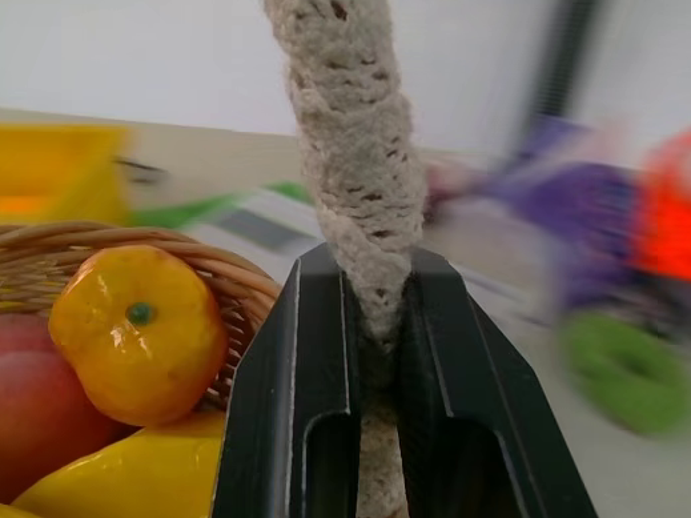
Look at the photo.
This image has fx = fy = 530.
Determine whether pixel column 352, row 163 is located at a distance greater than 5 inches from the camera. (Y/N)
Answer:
N
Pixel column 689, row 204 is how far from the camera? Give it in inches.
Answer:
about 12.5 inches
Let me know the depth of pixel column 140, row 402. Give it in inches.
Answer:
about 6.7 inches
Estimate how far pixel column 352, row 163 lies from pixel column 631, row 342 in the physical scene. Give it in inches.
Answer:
about 11.4 inches
